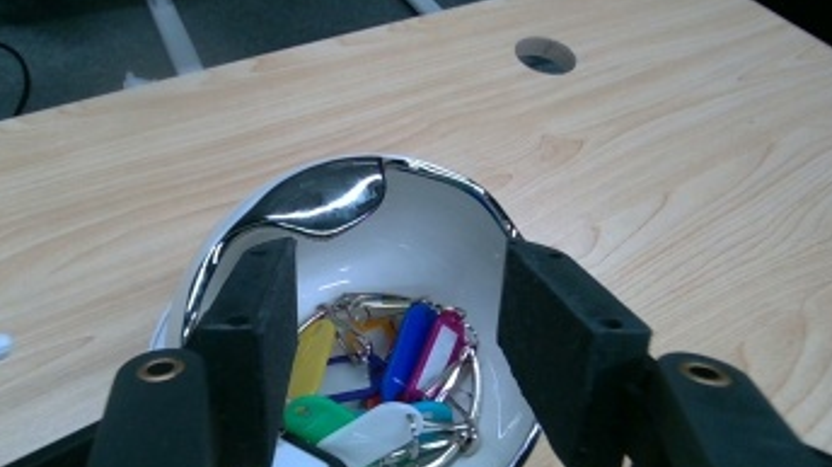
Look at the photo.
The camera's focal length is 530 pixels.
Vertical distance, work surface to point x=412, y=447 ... 4 centimetres.
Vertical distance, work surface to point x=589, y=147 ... 0 centimetres.
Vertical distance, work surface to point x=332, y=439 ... 4 centimetres.
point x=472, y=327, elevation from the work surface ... 5 centimetres.
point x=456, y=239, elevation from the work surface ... 7 centimetres.
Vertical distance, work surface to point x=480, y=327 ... 5 centimetres.
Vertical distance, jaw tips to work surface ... 14 centimetres.
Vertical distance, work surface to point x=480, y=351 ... 4 centimetres.
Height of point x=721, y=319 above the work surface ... 0 centimetres.
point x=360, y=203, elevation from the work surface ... 12 centimetres.
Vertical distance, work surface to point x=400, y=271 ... 5 centimetres.
